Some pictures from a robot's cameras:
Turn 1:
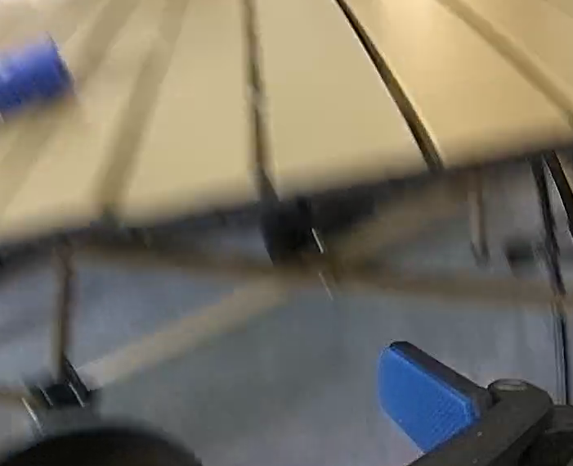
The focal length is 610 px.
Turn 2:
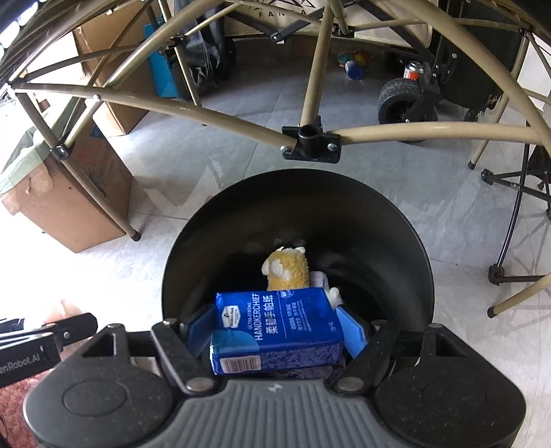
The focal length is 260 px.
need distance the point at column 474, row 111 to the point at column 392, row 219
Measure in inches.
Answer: 32.3 in
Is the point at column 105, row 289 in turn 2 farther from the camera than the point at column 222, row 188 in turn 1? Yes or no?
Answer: yes
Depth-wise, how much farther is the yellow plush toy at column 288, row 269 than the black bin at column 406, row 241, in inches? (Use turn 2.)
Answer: 4.9 in
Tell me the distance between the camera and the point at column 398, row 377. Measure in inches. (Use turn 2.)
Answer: 2.2 in
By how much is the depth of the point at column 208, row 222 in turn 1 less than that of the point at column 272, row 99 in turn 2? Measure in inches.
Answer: 21.5 in
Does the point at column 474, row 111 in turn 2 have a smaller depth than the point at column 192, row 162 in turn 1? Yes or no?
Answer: no
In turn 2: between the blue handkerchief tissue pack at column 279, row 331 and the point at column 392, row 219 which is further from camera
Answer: the point at column 392, row 219
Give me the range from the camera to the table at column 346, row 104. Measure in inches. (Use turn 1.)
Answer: 9.6 in
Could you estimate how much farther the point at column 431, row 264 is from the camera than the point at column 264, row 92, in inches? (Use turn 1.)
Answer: 24.7 in
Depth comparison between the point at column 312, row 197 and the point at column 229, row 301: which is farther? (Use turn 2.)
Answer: the point at column 312, row 197
